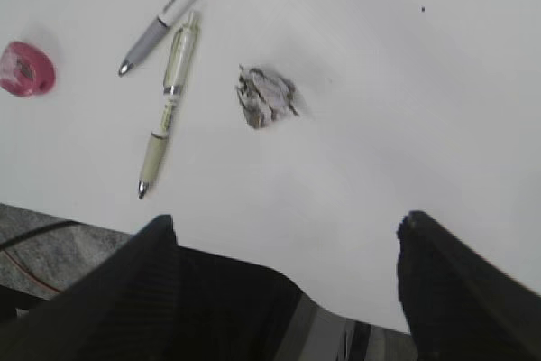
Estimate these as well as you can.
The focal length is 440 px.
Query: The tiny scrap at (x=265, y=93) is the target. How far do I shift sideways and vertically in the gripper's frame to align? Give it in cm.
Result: left: 1.0 cm and down: 2.3 cm
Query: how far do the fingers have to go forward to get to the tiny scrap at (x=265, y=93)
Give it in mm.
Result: 175 mm
